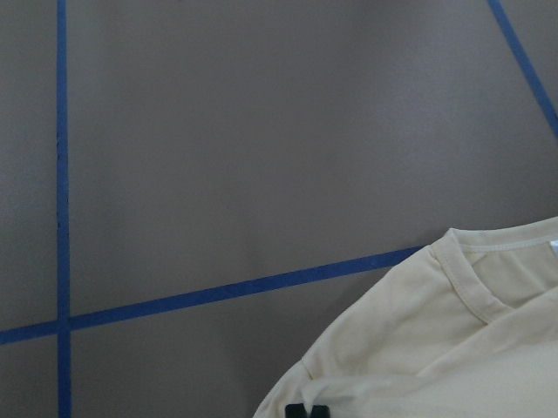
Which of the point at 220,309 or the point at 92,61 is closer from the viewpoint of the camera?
the point at 220,309

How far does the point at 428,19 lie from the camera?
35.7cm

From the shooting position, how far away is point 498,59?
0.34m

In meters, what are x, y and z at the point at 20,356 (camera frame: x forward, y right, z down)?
(0.301, -0.193, 0.109)

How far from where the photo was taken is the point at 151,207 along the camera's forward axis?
32.8 cm

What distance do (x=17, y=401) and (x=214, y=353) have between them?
0.485 ft

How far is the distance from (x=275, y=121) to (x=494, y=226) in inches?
7.39

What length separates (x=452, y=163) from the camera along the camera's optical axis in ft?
1.03

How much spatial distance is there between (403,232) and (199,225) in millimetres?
156

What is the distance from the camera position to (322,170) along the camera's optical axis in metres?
0.32

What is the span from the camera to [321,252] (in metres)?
0.30

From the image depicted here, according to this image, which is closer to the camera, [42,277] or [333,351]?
[333,351]

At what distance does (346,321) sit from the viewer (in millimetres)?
280

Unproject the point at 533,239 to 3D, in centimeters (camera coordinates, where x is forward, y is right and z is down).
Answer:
(27.6, 17.3, 1.9)

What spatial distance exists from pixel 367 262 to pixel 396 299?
0.109 ft

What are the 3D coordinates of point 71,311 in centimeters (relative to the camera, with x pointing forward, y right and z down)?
(30.8, -15.8, 7.6)

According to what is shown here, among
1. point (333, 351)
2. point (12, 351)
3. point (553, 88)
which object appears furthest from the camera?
point (553, 88)

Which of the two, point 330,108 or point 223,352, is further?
point 330,108

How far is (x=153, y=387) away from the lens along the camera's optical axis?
0.28 m

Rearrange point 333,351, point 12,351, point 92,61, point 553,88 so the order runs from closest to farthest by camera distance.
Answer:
point 333,351
point 12,351
point 553,88
point 92,61

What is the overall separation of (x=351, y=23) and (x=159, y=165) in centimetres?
21.2

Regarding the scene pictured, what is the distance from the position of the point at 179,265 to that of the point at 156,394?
92 millimetres

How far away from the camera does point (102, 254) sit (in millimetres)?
320
